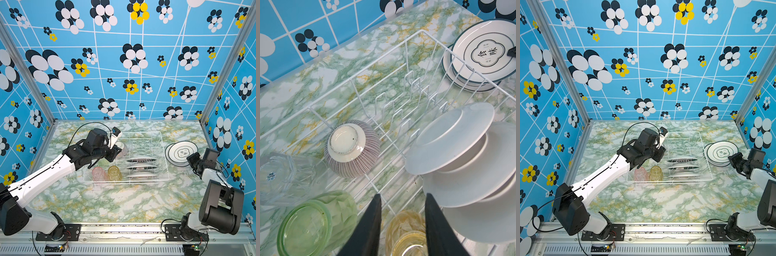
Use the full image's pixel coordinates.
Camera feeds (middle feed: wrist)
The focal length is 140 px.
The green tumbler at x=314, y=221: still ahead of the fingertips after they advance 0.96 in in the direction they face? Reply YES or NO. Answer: YES
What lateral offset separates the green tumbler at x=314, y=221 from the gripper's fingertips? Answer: Left by 0.110 m
